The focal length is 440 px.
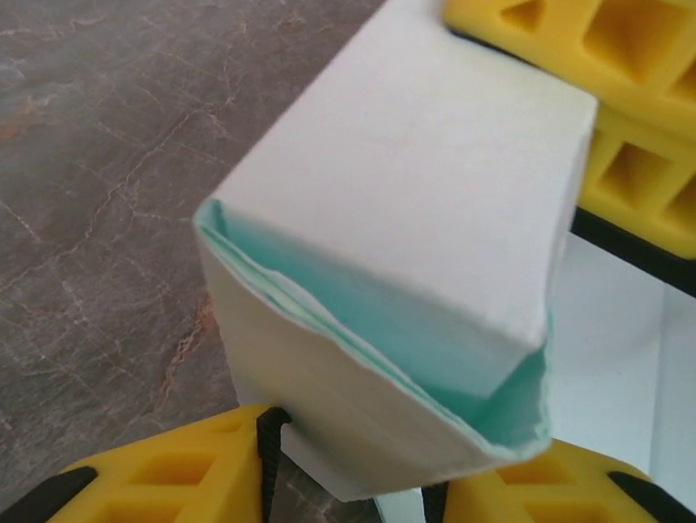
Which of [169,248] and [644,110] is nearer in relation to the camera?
[644,110]

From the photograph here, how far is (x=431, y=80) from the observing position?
0.209 ft

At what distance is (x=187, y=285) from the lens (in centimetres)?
14.6

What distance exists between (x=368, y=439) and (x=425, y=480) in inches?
0.43

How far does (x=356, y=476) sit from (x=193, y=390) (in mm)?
64

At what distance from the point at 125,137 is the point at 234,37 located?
78 millimetres

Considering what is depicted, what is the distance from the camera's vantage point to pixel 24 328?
127 millimetres

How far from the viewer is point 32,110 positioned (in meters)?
0.16

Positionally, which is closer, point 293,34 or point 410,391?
point 410,391

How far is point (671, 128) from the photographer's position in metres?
0.06

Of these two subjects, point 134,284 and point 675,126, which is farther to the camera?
point 134,284

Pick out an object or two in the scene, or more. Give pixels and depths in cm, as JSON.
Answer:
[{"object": "paper box", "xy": [415, 185], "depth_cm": 5.3}, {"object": "desk", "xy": [107, 163], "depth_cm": 15.8}]

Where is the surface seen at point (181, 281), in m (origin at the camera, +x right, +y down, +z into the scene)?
(-0.056, 0.007, 0.146)

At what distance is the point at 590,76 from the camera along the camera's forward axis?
0.209 feet

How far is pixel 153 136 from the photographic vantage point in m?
0.17

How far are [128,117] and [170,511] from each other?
15.7 cm

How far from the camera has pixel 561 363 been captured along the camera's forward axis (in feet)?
0.57

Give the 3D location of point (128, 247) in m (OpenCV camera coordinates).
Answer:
(-0.075, -0.005, 0.147)
